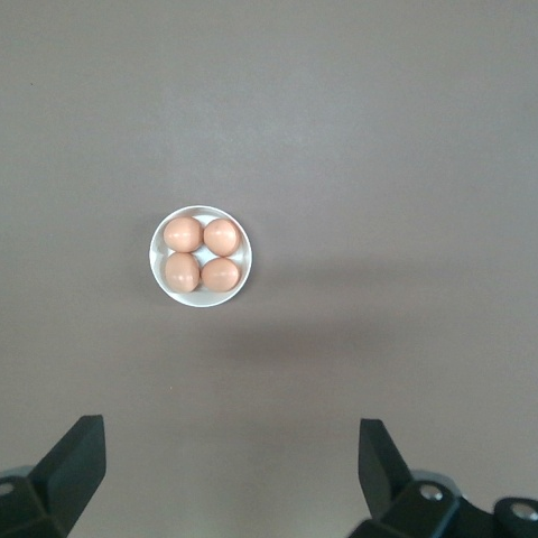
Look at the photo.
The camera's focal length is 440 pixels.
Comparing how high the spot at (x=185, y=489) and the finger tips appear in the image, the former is lower.
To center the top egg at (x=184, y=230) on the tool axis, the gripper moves 7.8 centimeters to the left and 6.7 centimeters up.
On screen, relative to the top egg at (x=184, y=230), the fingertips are lower.
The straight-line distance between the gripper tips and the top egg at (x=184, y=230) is 35.7 centimeters.
